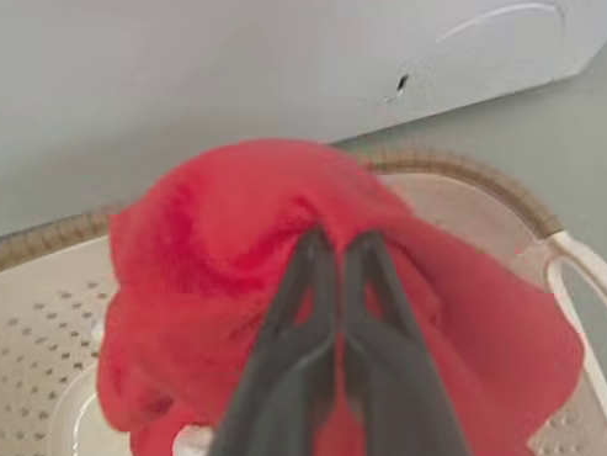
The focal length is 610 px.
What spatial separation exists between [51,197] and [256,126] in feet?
0.420

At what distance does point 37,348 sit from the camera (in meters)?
0.330

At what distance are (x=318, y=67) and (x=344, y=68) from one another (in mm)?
18

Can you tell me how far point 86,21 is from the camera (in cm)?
24.3

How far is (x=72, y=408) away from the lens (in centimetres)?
37.6

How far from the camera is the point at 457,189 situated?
0.938 ft

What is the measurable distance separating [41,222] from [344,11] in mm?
231

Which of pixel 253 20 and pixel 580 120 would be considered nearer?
pixel 253 20

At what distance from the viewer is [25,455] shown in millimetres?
344

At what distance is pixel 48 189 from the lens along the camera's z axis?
359 mm

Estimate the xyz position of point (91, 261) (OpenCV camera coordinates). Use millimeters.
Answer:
(-96, 16, 286)

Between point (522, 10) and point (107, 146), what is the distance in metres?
0.239

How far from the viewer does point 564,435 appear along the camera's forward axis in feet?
0.927

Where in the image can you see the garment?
[208, 249]

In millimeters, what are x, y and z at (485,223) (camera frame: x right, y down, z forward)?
(88, -2, 291)

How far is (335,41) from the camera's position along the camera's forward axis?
30.4cm
